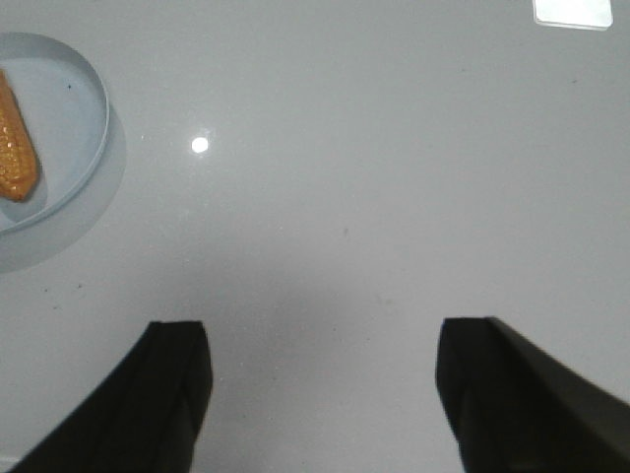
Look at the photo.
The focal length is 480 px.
Query: Tell me how far into the scene the point at (x=304, y=101) sits, measured from the camera. I need it in centimetres. Write numbers in words.
Result: Forty-two centimetres
Query: Next, the distance between the plate located at (x=84, y=99) and the point at (x=304, y=101). I need it in centimetres. Write numbers in words.
Result: Nineteen centimetres
Query: Estimate the distance between the camera and the plate located at (x=84, y=99). I need it in centimetres. Write numbers in words.
Result: Forty-two centimetres
Query: Report the point-to-point distance between the point at (x=380, y=177) and the point at (x=240, y=67). I need it in centimetres. Write numbers in words.
Result: Sixteen centimetres
Query: Guess how far the point at (x=128, y=197) is from the lens. I need it in centimetres. Write numbers in words.
Result: Thirty-eight centimetres
Query: The point at (x=260, y=239) to the point at (x=128, y=197), how far, in centimetres? Write numbers in words.
Result: Eleven centimetres
